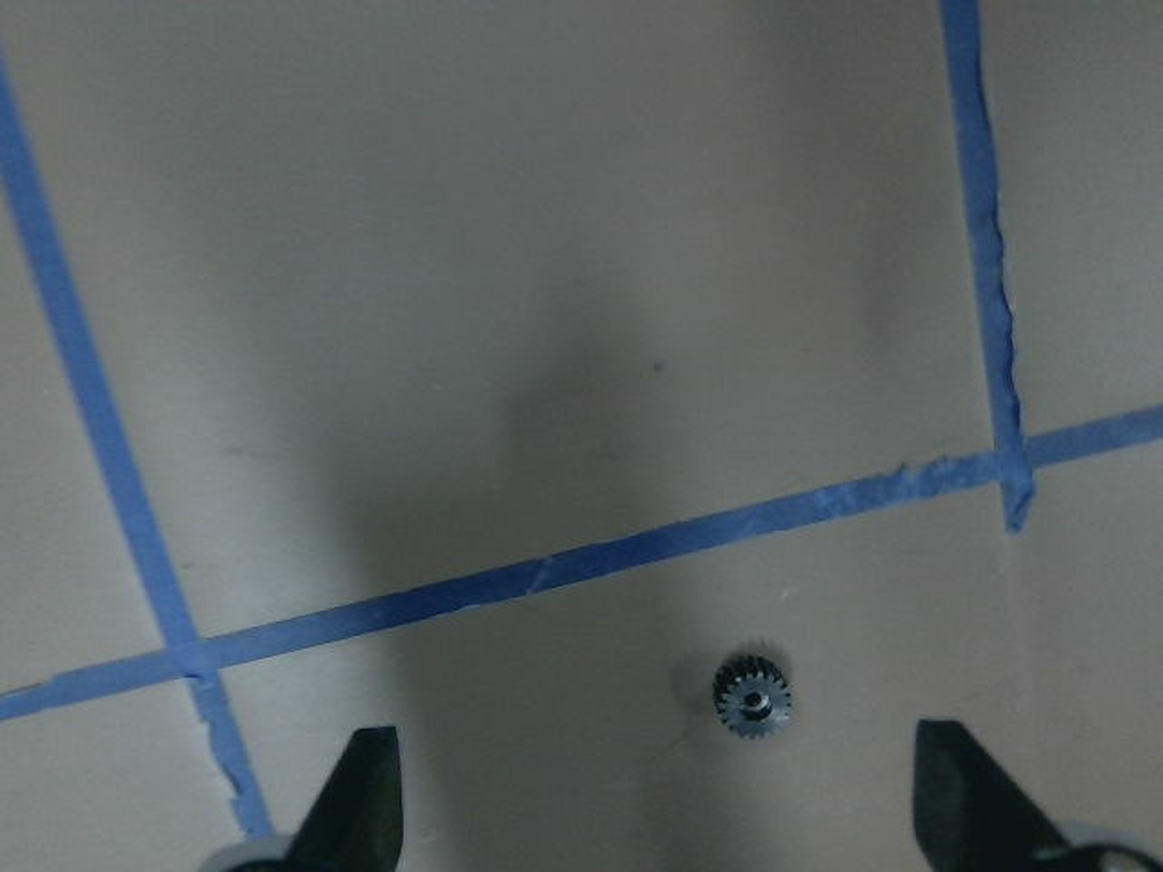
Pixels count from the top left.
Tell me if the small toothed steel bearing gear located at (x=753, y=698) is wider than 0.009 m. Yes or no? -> yes
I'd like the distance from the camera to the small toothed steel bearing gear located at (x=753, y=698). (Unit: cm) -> approximately 25 cm
